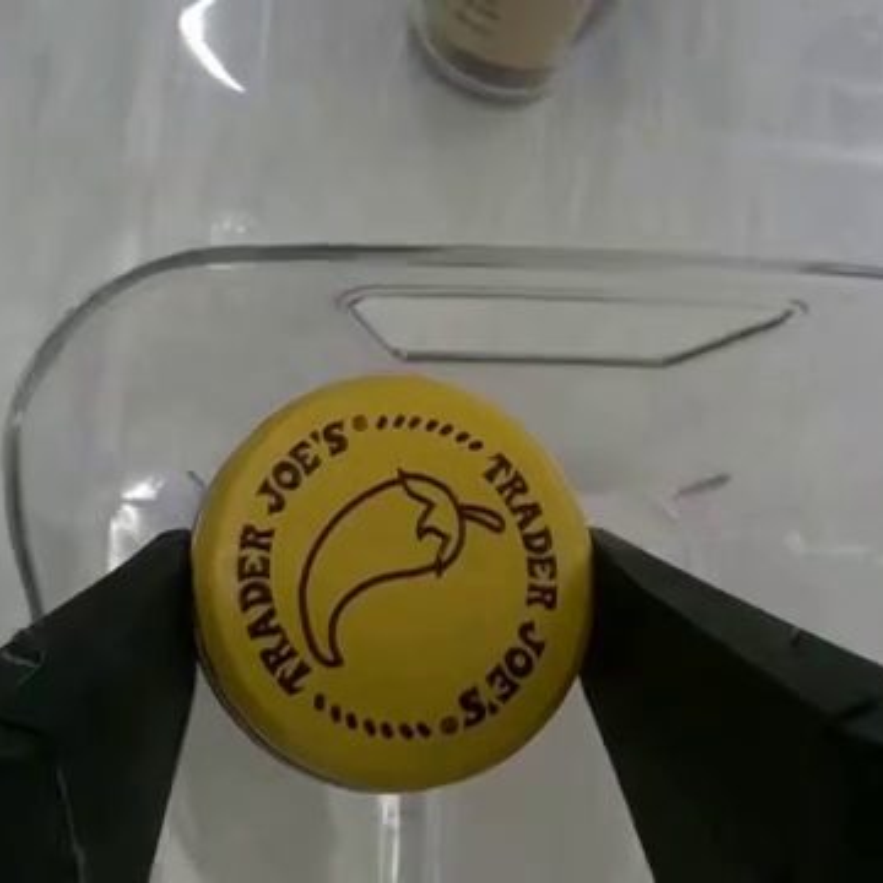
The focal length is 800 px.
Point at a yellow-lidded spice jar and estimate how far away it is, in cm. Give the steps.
Location: (388, 582)
Edges: (391, 378), (391, 791)
Size in pixels = 791 − 378 = 413 px
True size ≈ 4.8 cm
Depth = focal length × true size / size in pixels = 800 × 4.8 / 413 = 9.3 cm
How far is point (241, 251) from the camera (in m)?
0.230
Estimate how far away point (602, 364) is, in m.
0.234
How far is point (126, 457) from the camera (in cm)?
21.3
